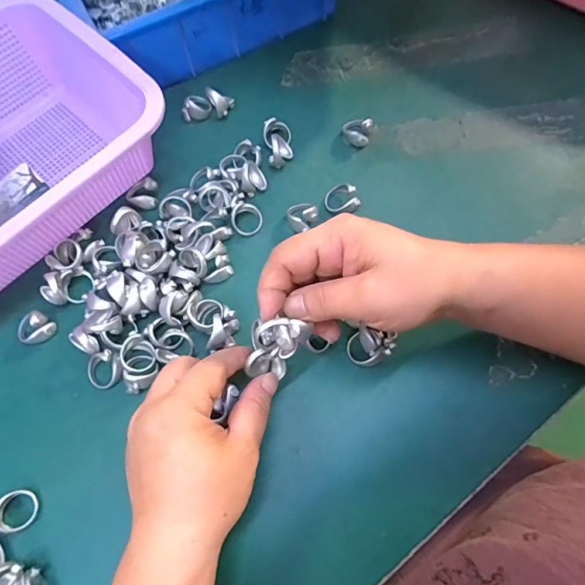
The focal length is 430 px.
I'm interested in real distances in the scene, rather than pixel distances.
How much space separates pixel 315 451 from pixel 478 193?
0.244 m

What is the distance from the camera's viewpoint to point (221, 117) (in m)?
0.388

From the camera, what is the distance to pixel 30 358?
1.037 ft

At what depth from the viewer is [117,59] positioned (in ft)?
1.045

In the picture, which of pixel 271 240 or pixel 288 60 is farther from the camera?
pixel 288 60

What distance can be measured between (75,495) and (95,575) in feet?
0.163

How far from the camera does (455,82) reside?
39.7 centimetres

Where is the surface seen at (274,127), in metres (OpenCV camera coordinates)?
(-0.016, -0.143, 0.377)

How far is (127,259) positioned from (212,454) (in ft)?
0.520

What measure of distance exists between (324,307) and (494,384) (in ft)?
0.489

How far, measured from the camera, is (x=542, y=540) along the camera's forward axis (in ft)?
0.605

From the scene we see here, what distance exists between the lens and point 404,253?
225 millimetres

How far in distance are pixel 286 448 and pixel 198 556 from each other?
9.2 centimetres

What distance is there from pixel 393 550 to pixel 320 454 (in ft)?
0.231

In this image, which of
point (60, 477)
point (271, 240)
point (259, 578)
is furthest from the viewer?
point (271, 240)

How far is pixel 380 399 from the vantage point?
0.967 ft

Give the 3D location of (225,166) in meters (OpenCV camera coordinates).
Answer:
(-0.057, -0.107, 0.367)

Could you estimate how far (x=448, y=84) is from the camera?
397 mm

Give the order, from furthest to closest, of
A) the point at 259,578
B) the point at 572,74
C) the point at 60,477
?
the point at 572,74, the point at 60,477, the point at 259,578

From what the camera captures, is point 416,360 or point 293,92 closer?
point 416,360

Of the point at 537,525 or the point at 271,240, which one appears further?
the point at 271,240

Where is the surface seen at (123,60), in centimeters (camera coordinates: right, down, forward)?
(-12.4, -17.0, 31.8)

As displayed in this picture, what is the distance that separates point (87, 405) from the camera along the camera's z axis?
0.982ft
